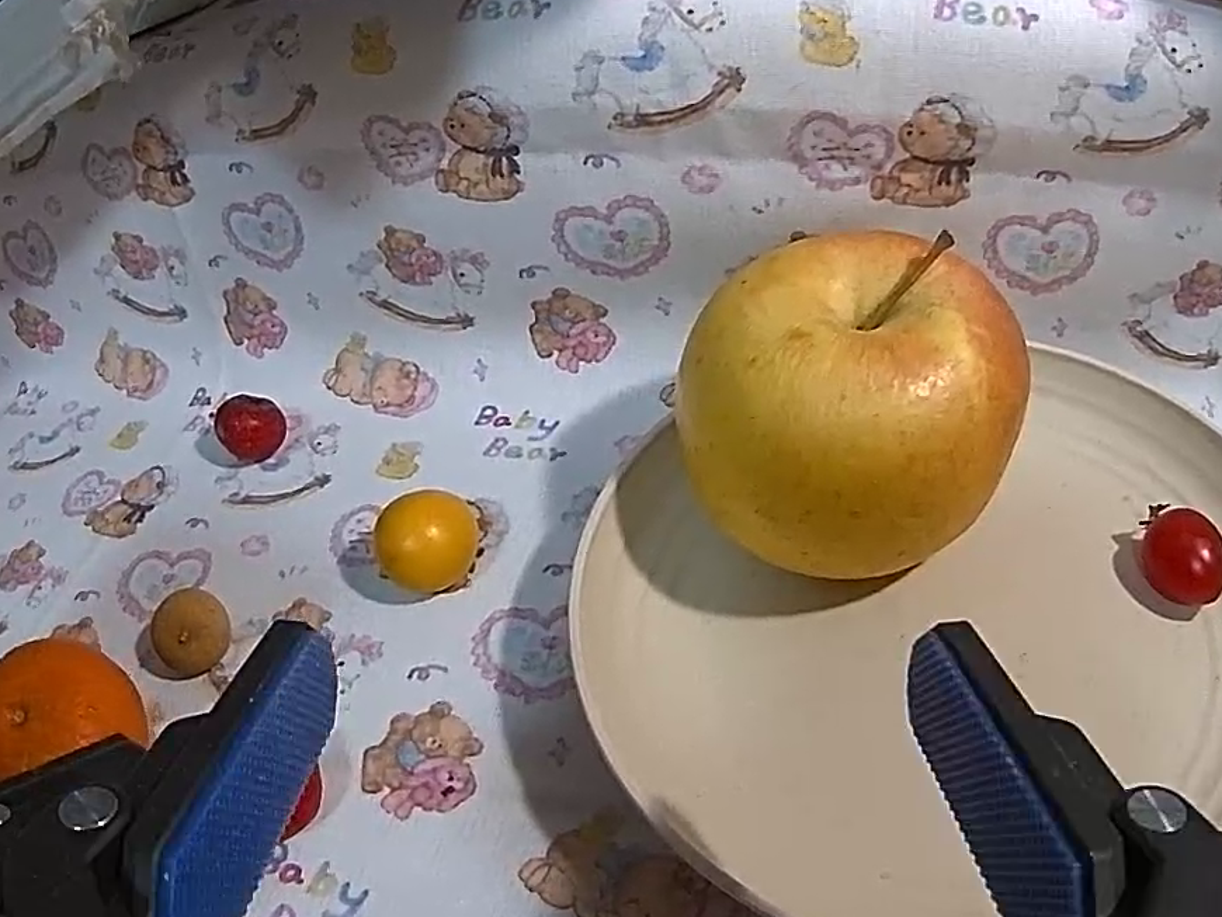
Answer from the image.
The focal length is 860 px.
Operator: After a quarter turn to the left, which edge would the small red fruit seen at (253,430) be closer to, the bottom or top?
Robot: bottom
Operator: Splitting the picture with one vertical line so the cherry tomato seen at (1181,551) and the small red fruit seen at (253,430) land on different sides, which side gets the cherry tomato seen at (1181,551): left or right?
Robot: right
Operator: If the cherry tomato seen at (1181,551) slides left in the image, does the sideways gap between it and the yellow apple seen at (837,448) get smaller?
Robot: yes
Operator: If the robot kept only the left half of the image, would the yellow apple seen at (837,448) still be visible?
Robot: no
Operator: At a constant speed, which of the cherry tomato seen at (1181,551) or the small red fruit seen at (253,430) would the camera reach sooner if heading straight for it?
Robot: the cherry tomato
